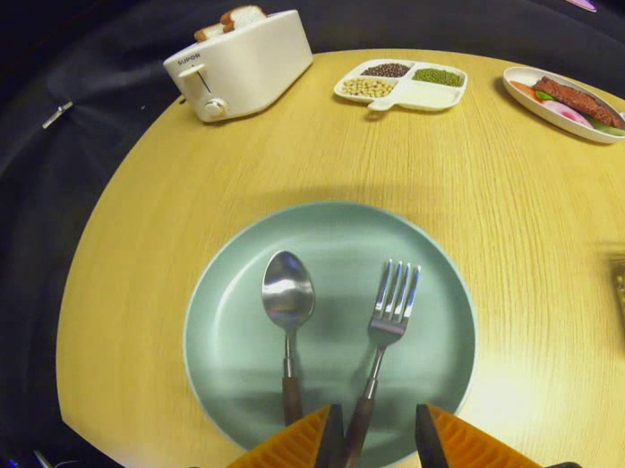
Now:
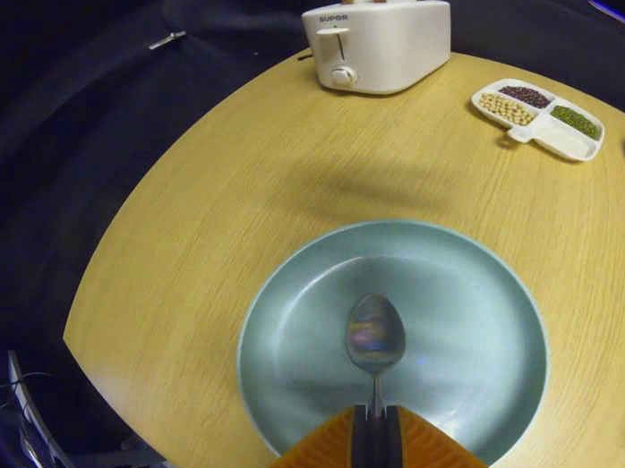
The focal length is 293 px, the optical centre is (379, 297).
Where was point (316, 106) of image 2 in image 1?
[202, 141]
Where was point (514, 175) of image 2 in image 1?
[386, 140]
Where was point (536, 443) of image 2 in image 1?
[503, 380]
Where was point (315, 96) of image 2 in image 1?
[200, 132]
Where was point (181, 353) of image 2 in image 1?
[152, 390]
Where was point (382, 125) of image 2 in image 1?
[259, 139]
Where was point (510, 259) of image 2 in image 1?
[402, 212]
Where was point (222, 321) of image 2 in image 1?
[174, 349]
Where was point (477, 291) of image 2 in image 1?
[376, 243]
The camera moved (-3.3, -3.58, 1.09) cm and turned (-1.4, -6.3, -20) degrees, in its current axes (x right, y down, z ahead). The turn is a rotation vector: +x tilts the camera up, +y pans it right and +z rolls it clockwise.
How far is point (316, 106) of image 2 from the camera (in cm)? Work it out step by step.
Match in image 1: (202, 141)
Lens distortion: too large to triangulate
Depth ≈ 29.4 cm
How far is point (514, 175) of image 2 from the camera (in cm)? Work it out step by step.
Match in image 1: (386, 140)
Lens distortion: too large to triangulate
Depth ≈ 23.9 cm
